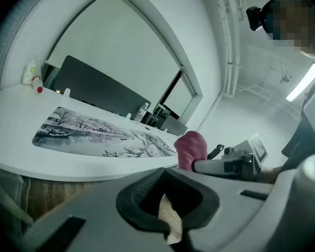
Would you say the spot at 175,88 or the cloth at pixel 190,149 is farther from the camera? For the spot at 175,88 versus the cloth at pixel 190,149, the deeper object is the spot at 175,88.
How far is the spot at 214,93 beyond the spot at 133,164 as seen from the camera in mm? The distance from the camera to the spot at 214,93 minus the distance to the spot at 133,164 comes out to 1812 mm.
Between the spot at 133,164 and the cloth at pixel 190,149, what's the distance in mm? The distance separating the spot at 133,164 and the cloth at pixel 190,149 is roughly 252 mm.
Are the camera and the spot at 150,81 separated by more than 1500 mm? No.
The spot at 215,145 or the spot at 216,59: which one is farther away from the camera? Between the spot at 215,145 and the spot at 216,59, the greater distance from the camera belongs to the spot at 215,145.
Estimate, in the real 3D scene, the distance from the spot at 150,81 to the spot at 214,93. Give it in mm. The vector from the spot at 150,81 to the spot at 214,93 has a length of 2151 mm.
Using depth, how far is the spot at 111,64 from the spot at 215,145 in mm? A straight line from the spot at 111,64 to the spot at 215,145 would be 3020 mm long.
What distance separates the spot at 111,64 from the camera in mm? The spot at 111,64 lies at roughly 622 mm from the camera.
